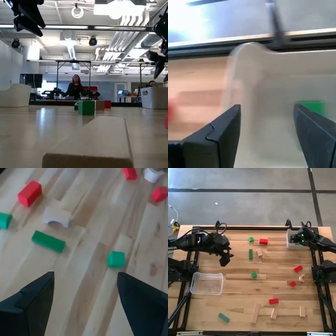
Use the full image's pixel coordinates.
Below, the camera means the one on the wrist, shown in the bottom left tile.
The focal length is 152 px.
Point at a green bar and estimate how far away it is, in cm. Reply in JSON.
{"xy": [48, 241], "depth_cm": 34.8}
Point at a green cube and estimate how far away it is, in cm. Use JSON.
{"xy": [115, 258], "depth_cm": 33.8}
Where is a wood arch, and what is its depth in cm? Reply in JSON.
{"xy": [57, 217], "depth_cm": 35.5}
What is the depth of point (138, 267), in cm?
37.0
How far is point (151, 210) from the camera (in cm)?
44.2
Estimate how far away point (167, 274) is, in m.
0.374
